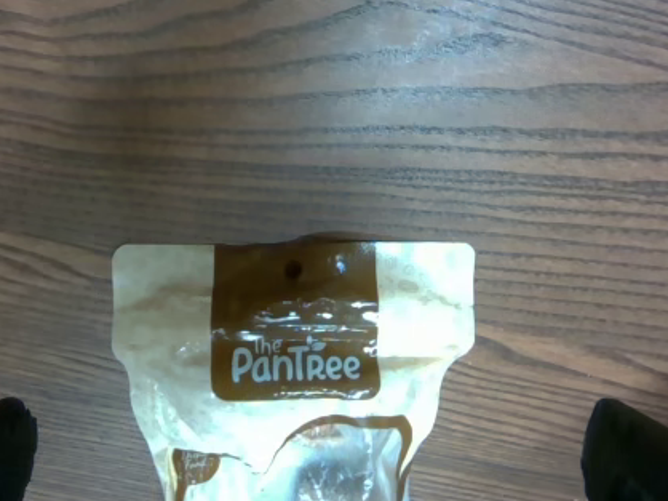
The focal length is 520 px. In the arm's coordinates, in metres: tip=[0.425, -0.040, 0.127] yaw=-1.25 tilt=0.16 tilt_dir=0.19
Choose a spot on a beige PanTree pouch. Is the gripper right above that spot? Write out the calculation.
Beige PanTree pouch: pixel (290, 341)
Where the gripper would land: (293, 232)
Error right in the picture ≈ -0.001 m
Error up in the picture ≈ -0.041 m
Picture right, in the arm's axes = (cos(yaw), sin(yaw)) = (cos(-1.25), sin(-1.25)) = (0.315, -0.949)
Picture up, in the arm's axes = (-sin(yaw), cos(yaw)) = (0.949, 0.315)
Move = error right × picture right + error up × picture up = -0.001 × (0.315, -0.949) + (-0.041) × (0.949, 0.315) = (-0.039, -0.012) m
New position = tip + move = (0.425, -0.040) + (-0.039, -0.012) = (0.386, -0.052) m
Length of the move = √((-0.039)² + (-0.012)²) = 0.041 m
Lined up (within 0.02 m)? 0.041 ≥ 0.02, so no
